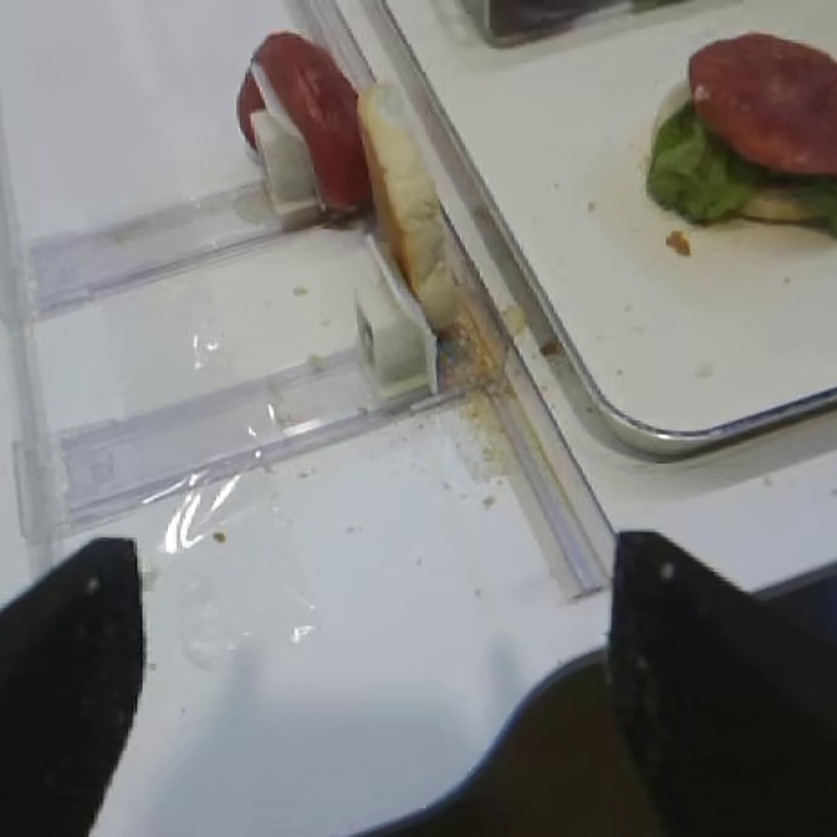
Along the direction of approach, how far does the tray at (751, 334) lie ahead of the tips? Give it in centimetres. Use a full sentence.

Moving straight along its axis, the tool tip reaches the level of the tray at (751, 334) after 21.0 centimetres.

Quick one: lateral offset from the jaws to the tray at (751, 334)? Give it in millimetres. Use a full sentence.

The lateral offset of the tray at (751, 334) from the gripper fingertips is 142 millimetres to the right.

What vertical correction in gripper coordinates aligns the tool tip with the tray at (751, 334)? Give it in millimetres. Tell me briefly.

The gripper should go 31 millimetres down.

